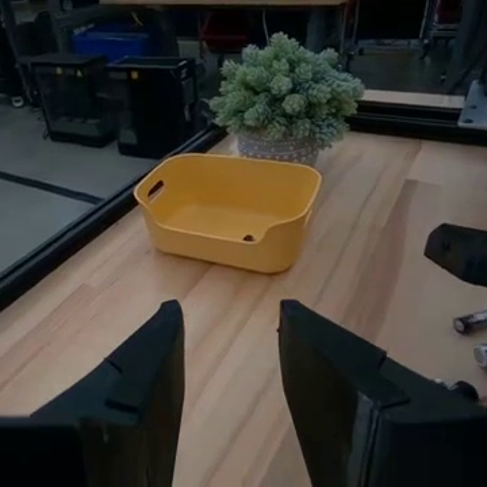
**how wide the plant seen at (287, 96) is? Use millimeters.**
101

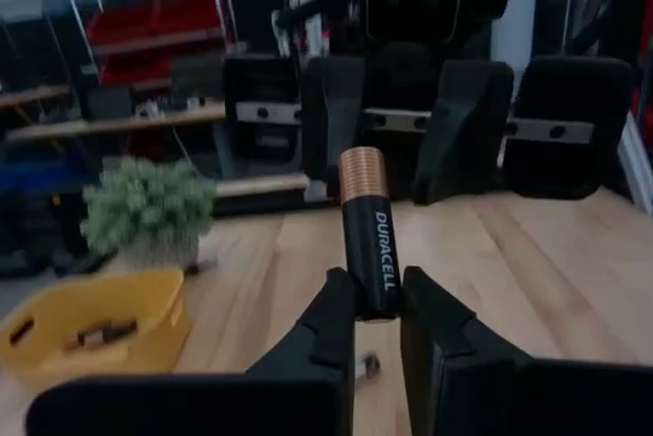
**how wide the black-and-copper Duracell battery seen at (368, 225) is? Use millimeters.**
13

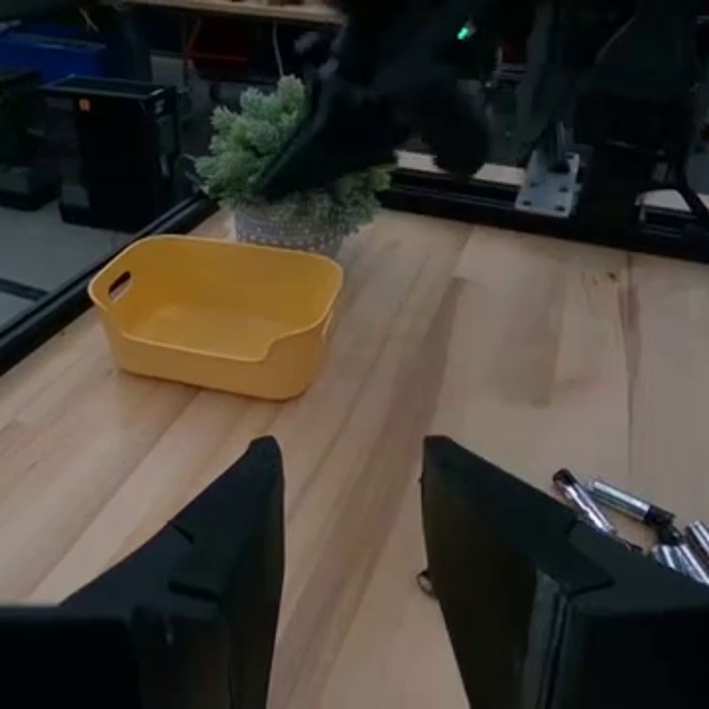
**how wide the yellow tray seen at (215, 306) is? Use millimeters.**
157

